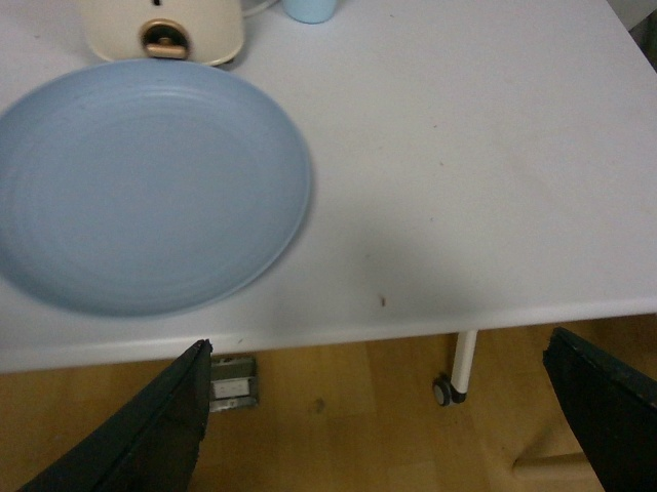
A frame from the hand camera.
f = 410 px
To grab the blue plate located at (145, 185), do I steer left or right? left
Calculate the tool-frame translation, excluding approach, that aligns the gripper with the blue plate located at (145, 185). 0.146 metres left, 0.039 metres down
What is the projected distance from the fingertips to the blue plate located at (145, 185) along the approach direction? 0.211 metres
